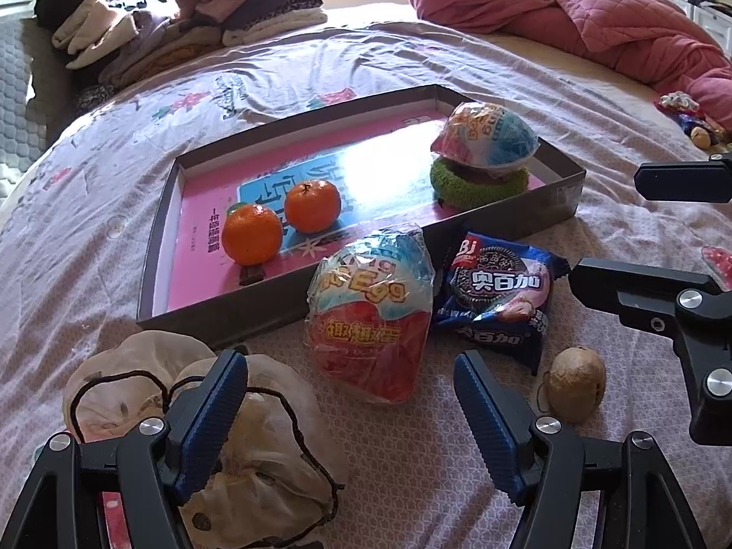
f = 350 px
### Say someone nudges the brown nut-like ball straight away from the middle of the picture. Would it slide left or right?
right

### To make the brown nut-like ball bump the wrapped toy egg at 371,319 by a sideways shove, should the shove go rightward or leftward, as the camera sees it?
leftward

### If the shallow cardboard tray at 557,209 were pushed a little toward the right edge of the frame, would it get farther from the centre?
yes

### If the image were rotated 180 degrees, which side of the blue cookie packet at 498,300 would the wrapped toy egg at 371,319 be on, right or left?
right

